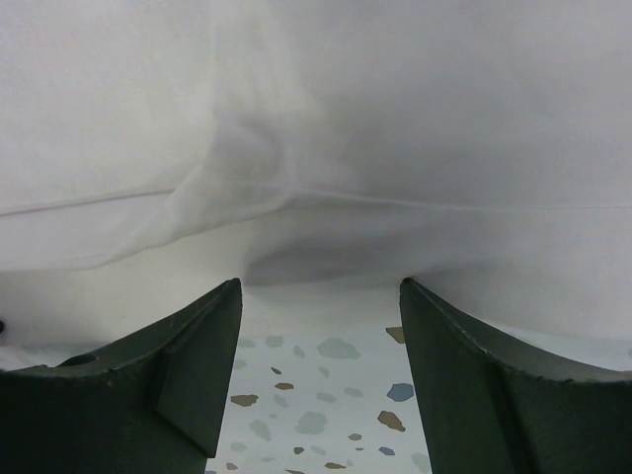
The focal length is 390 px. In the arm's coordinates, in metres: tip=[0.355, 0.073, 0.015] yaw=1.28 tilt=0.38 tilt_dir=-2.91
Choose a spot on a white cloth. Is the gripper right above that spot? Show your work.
White cloth: at (439, 142)
Spot straight below the gripper: (324, 277)
Gap right in the picture ≈ 0.037 m
Gap up in the picture ≈ 0.058 m
Picture right, in the arm's axes = (cos(yaw), sin(yaw)) = (cos(1.28), sin(1.28)) = (0.287, 0.958)
Picture up, in the arm's axes = (-sin(yaw), cos(yaw)) = (-0.958, 0.287)
Move = gap right × picture right + gap up × picture up = 0.037 × (0.287, 0.958) + 0.058 × (-0.958, 0.287) = (-0.045, 0.052) m
Target = tip + move = (0.355, 0.073) + (-0.045, 0.052) = (0.310, 0.125) m
Distance to move = √((-0.045)² + 0.052²) = 0.069 m
Lined up (within 0.02 m)? 0.069 ≥ 0.02, so no
